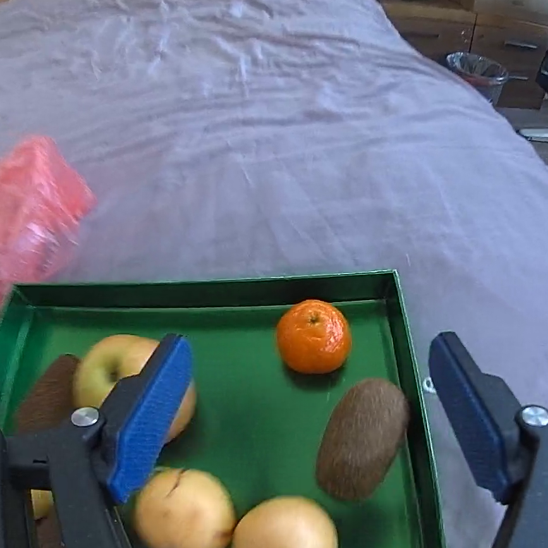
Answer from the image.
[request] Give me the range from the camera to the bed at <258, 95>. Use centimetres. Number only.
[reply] 47.4
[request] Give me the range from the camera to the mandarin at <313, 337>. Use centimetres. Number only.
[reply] 21.4
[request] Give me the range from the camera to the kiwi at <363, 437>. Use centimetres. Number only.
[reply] 17.2
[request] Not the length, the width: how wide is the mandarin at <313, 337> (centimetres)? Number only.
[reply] 4.5
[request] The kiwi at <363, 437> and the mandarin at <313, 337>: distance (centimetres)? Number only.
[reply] 6.4
